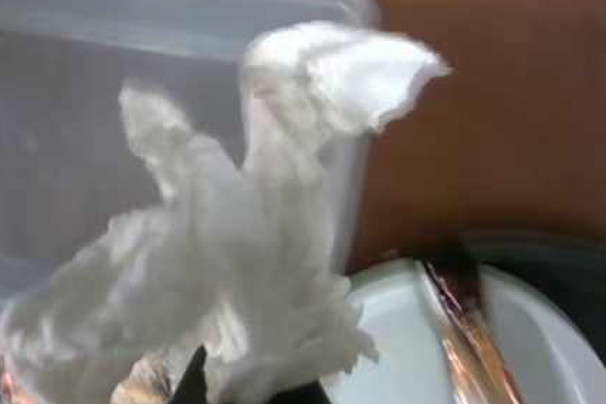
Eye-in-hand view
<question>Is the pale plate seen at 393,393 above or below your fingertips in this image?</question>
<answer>below</answer>
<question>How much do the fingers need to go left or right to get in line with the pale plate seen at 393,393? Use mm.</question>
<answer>84 to the right</answer>
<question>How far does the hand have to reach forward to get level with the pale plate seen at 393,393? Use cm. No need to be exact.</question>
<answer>12</answer>
